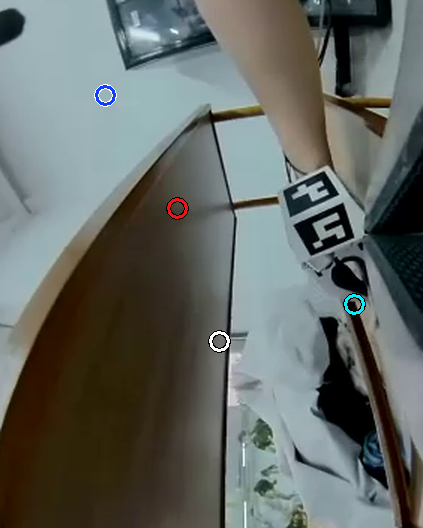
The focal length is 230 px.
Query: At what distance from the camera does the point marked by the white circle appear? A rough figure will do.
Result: 316 millimeters
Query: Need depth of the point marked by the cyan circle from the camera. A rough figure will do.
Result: 330 millimeters
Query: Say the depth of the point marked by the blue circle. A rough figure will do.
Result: 1122 millimeters
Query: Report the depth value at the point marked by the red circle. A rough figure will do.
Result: 213 millimeters
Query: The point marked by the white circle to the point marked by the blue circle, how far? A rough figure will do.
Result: 1515 millimeters
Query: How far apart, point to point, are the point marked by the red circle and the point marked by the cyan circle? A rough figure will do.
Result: 320 millimeters
